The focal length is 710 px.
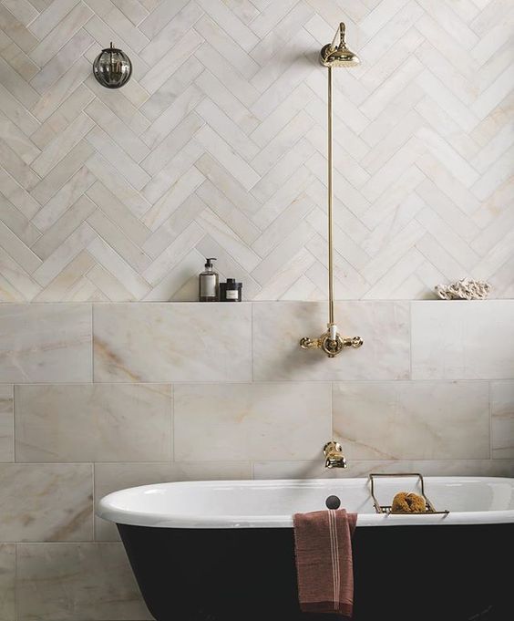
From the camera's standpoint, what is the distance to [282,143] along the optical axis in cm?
295

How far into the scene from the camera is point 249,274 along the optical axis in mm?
2963

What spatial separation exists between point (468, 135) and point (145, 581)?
7.05 ft

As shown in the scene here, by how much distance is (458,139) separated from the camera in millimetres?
2990

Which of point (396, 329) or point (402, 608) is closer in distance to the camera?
point (402, 608)

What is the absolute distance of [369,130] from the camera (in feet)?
9.75

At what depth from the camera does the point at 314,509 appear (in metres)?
2.78

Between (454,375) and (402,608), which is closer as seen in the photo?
(402,608)

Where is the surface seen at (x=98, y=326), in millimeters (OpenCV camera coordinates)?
(-637, 62, 2881)

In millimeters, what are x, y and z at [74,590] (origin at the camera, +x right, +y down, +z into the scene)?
(-732, 1121, 2865)

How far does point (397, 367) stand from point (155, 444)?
1.03m

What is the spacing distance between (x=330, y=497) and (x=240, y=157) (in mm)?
1410

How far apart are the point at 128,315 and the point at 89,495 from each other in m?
0.74

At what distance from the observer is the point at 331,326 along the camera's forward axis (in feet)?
9.20

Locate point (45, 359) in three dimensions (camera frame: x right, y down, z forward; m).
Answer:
(-0.85, 0.20, 2.88)

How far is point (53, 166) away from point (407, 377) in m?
1.69

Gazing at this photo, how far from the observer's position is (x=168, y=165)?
2947mm

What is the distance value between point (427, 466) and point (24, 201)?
1975mm

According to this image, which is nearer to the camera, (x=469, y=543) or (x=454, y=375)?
(x=469, y=543)

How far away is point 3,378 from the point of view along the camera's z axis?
2885 millimetres

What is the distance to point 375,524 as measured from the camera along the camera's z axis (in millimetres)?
2217
